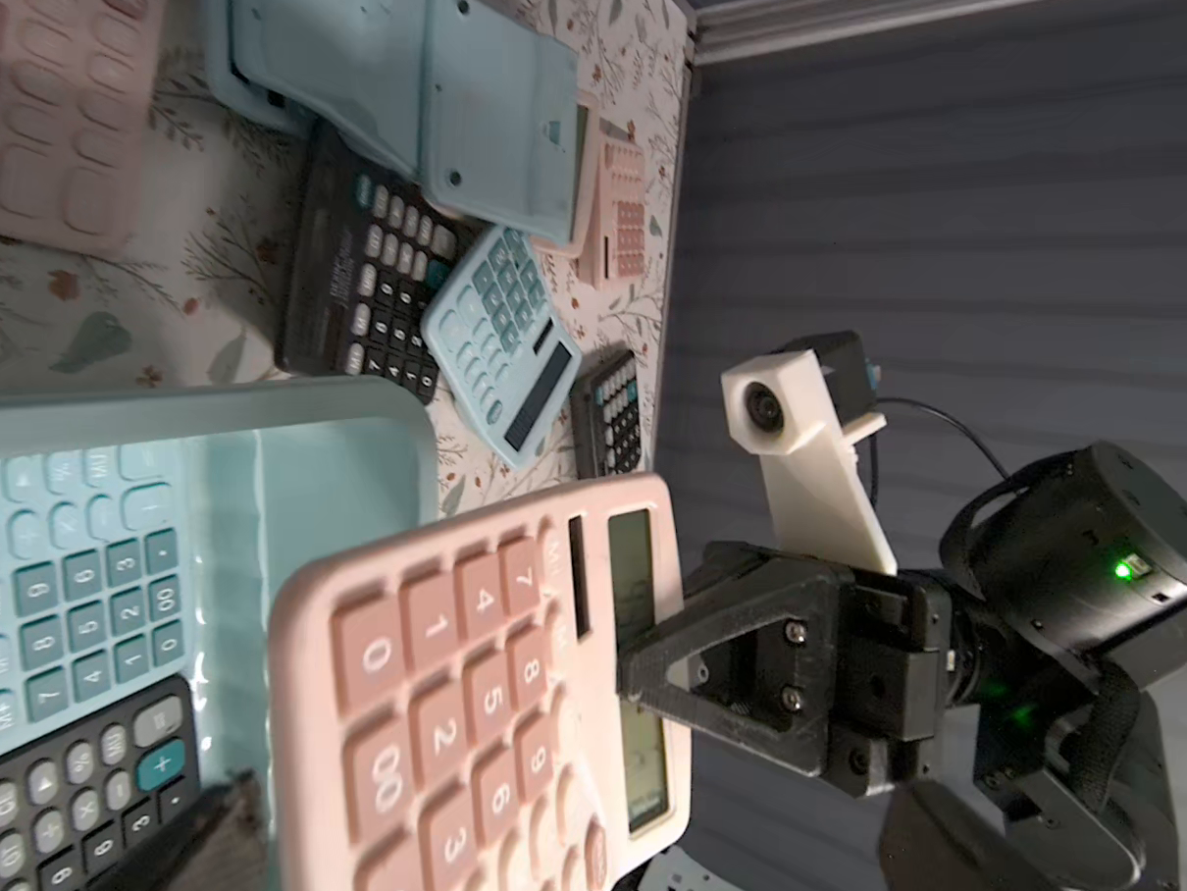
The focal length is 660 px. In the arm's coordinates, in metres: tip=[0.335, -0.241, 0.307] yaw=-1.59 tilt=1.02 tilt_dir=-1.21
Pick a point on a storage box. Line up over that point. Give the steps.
Storage box: pixel (32, 415)
Where the gripper would land: (385, 731)
Offset right in the picture ≈ -0.012 m
Offset up in the picture ≈ 0.047 m
Picture right, in the arm's axes = (cos(yaw), sin(yaw)) = (cos(-1.59), sin(-1.59)) = (-0.019, -1.000)
Picture up, in the arm's axes = (-sin(yaw), cos(yaw)) = (1.000, -0.019)
Move = offset right × picture right + offset up × picture up = -0.012 × (-0.019, -1.000) + 0.047 × (1.000, -0.019) = (0.047, 0.011) m
Target = tip + move = (0.335, -0.241) + (0.047, 0.011) = (0.382, -0.230) m
Distance to move = √(0.047² + 0.011²) = 0.048 m
Lined up to begin with (within 0.02 m)? 0.048 ≥ 0.02, so no
